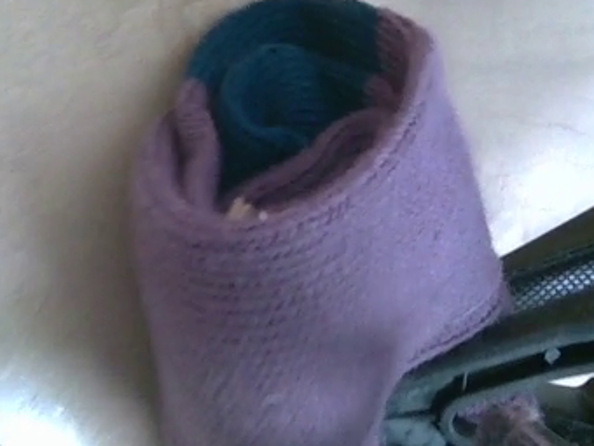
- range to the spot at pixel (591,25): 29 cm
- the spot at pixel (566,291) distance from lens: 13 cm
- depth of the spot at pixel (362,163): 9 cm
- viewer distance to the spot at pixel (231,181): 11 cm
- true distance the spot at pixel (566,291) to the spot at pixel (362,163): 6 cm
